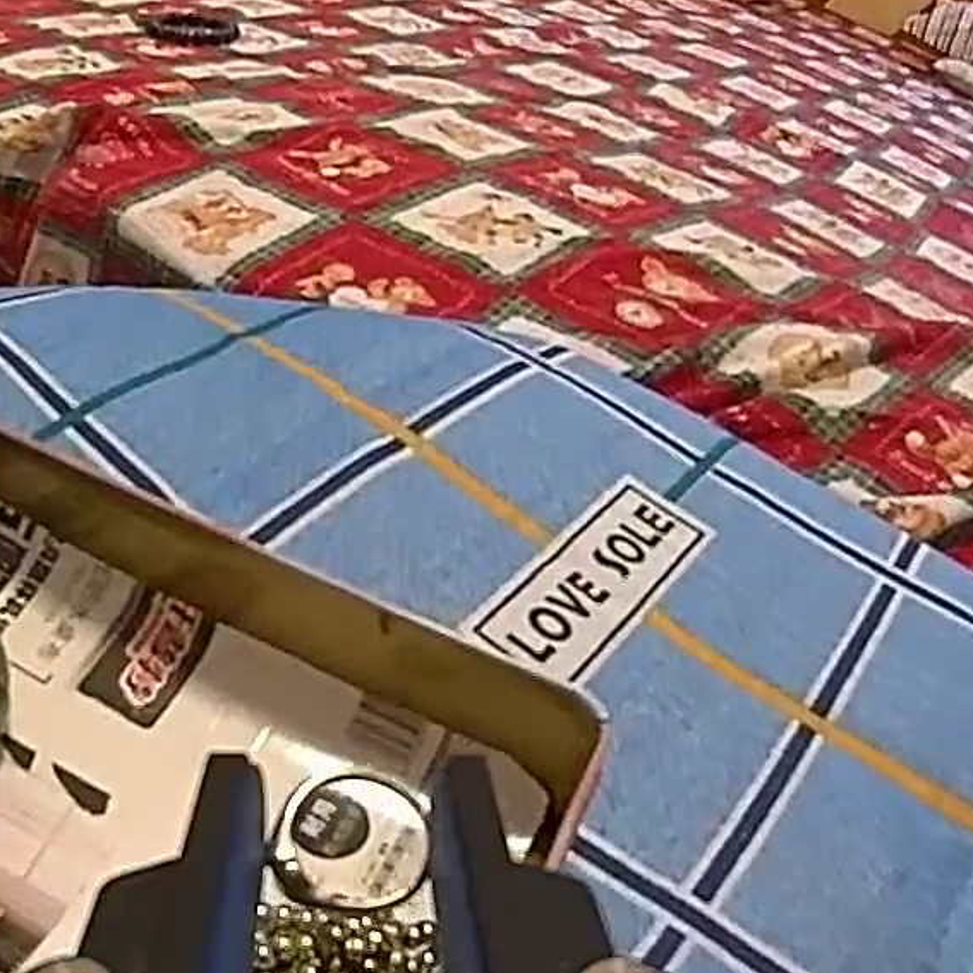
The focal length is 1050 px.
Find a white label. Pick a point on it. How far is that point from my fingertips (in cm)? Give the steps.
Where the fingertips would meet: pixel (343, 811), depth ≈ 12.9 cm
White label: pixel (628, 548), depth ≈ 32.2 cm
Ahead = object depth − fingertip depth = 32.2 − 12.9 = 19.3 cm
Right of the fingertips ≈ 9.1 cm
Down from the fingertips ≈ -2.8 cm
Distance = √(ahead² + right² + down²) = √(19.3² + 9.1² + (-2.8)²) = 21.5 cm
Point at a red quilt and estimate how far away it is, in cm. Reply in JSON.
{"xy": [448, 114], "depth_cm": 65.3}
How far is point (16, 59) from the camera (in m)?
0.684
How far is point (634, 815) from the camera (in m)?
0.250
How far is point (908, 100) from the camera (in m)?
1.247
